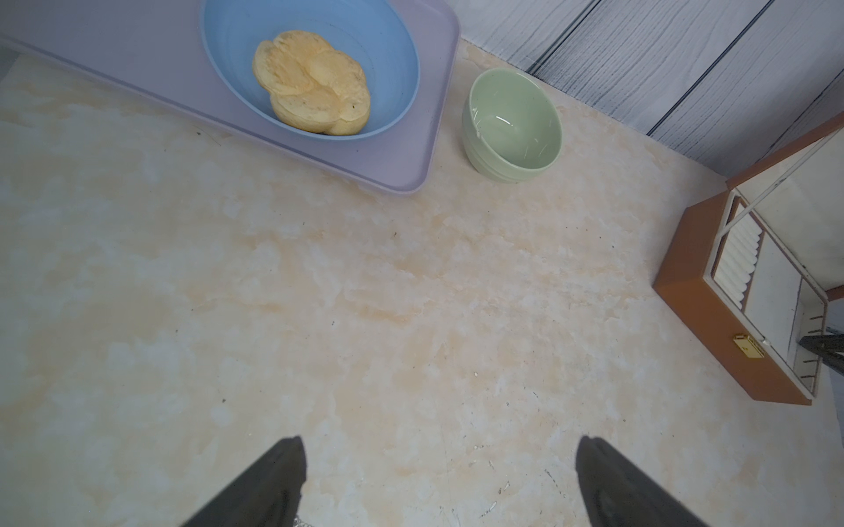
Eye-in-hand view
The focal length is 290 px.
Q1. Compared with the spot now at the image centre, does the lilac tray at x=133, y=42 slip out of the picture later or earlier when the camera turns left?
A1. Later.

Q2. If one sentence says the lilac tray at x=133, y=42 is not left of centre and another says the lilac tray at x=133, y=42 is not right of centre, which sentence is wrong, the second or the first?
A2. The first.

